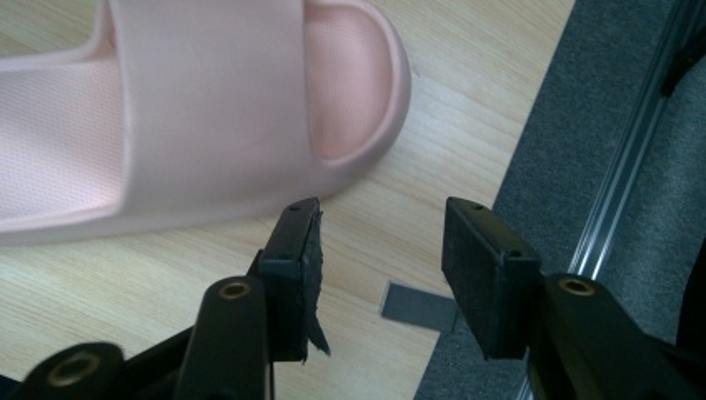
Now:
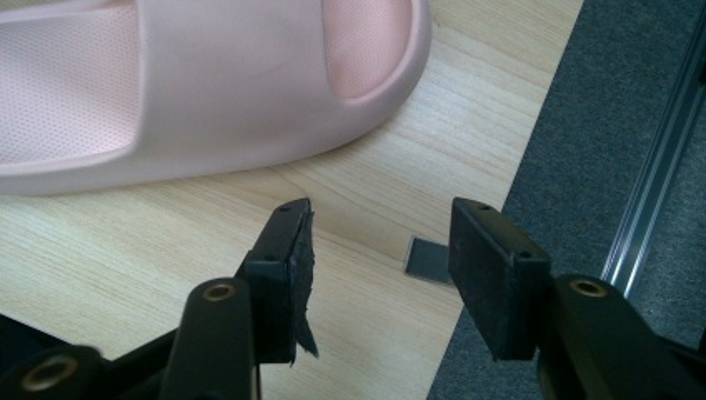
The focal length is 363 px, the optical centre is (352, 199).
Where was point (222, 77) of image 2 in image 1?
[207, 151]
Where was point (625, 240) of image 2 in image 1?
[588, 243]
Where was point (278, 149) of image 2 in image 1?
[261, 205]
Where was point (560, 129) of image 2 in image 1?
[532, 135]
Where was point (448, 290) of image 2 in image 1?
[422, 332]
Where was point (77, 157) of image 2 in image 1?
[57, 214]
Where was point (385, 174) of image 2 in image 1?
[364, 221]
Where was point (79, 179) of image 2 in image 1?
[58, 233]
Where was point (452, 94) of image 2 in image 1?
[429, 143]
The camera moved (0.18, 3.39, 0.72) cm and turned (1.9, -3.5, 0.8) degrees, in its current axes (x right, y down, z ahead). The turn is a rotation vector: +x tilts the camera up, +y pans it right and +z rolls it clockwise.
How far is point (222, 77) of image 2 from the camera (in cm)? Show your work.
Match in image 1: (207, 151)
Lens distortion: small
With the camera's turn undone = (207, 151) rotated by (-1.9, 3.5, -0.8) degrees = (232, 166)
Shift in y = 166 - 77 = 89 px
Pixels from centre = 166 - 199 = -33 px
Depth = (focal length * move down - pixels from centre * move ahead) / shift = (363 * 3.39 - (-33) * 0.72) / 89 = (1230.57 - (-23.76)) / 89 = 1254.33 / 89 = 14.1 cm
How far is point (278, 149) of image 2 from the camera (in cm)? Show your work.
Match in image 1: (261, 205)
Lens distortion: small
With the camera's turn undone = (261, 205) rotated by (-1.9, 3.5, -0.8) degrees = (284, 218)
Shift in y = 218 - 149 = 69 px
Pixels from centre = 218 - 199 = 19 px
Depth = (focal length * move down - pixels from centre * move ahead) / shift = (363 * 3.39 - 19 * 0.72) / 69 = (1230.57 - 13.68) / 69 = 1216.89 / 69 = 17.6 cm
